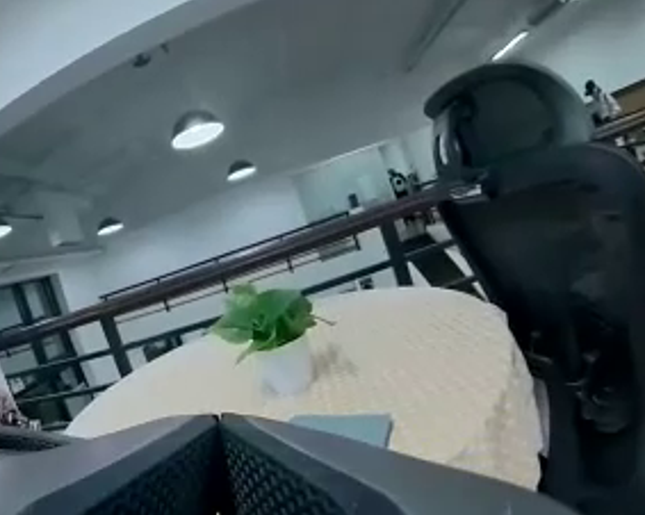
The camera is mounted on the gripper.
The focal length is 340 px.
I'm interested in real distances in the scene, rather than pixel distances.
The segment joining the point at (497, 461) and the point at (181, 495) has a length of 17.6 inches.
Seen from the camera, the point at (534, 240) lies at a depth of 20.7 inches.
The point at (181, 495) lies at roughly 3.0 inches from the camera.
The z-distance from the camera to the point at (352, 470) is 2.9 inches.
From where the picture was taken, the point at (477, 434) is about 14.9 inches away.
The camera is separated from the point at (384, 342) by 27.2 inches.
